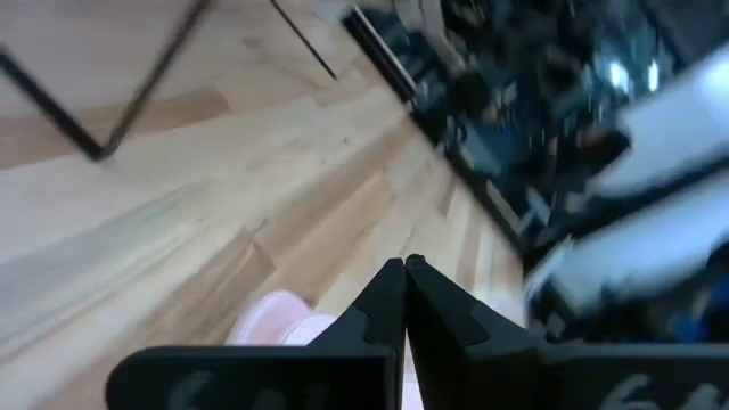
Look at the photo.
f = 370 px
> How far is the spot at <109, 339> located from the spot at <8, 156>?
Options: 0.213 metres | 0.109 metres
0.109 metres
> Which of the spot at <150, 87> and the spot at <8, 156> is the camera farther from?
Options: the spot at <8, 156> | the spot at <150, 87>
the spot at <150, 87>
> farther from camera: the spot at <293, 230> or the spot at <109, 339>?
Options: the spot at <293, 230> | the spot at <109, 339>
the spot at <293, 230>
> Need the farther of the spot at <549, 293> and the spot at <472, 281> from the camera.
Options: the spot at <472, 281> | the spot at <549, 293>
the spot at <549, 293>
